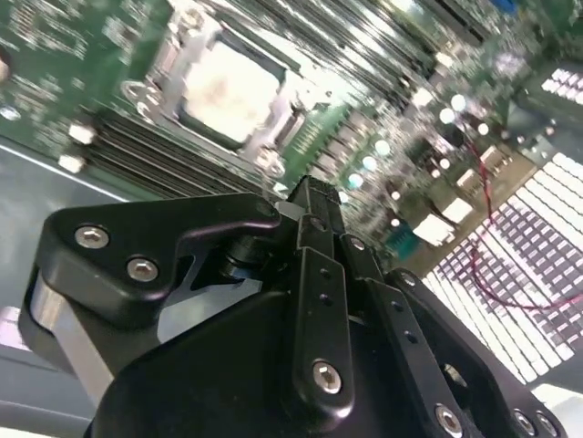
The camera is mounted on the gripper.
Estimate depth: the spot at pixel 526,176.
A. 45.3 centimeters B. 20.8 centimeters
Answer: B
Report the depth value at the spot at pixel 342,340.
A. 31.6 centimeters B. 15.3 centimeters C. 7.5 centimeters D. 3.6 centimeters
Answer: C
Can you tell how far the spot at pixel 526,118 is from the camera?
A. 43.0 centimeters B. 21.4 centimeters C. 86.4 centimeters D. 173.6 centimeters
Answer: B
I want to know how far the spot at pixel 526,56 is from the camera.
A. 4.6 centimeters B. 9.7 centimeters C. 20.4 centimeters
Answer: C
